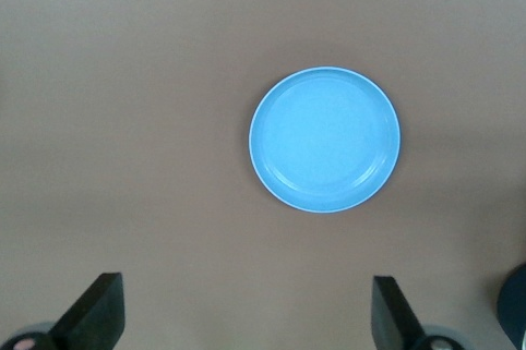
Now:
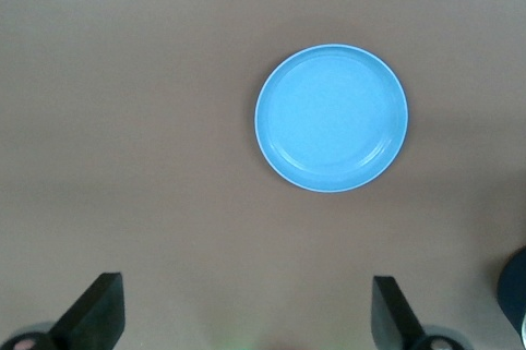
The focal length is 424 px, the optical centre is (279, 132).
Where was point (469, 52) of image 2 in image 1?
[459, 72]
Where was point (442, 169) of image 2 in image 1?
[437, 187]
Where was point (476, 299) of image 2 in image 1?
[476, 318]
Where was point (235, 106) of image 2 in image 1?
[230, 129]
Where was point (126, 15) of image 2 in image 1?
[122, 43]
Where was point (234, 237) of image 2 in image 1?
[231, 259]
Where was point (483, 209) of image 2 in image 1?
[480, 227]
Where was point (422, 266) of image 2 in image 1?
[421, 285]
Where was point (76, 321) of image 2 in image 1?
on the gripper
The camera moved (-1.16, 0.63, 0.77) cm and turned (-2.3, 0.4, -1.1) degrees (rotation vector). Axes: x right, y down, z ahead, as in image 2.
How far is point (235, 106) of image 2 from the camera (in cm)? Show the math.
Same point in image 1: (230, 129)
Lens distortion: small
Corrected for the turn = (230, 129) rotated by (2.3, -0.4, 1.1) degrees = (227, 111)
Shift in x = 227 - 235 = -8 px, too small to triangulate
Estimated depth ~ 57.2 cm
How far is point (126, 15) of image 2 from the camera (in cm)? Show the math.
Same point in image 1: (122, 43)
Lens distortion: small
Corrected for the turn = (122, 43) rotated by (2.3, -0.4, 1.1) degrees = (119, 22)
Shift in x = 119 - 126 = -7 px, too small to triangulate
Estimated depth ~ 54.2 cm
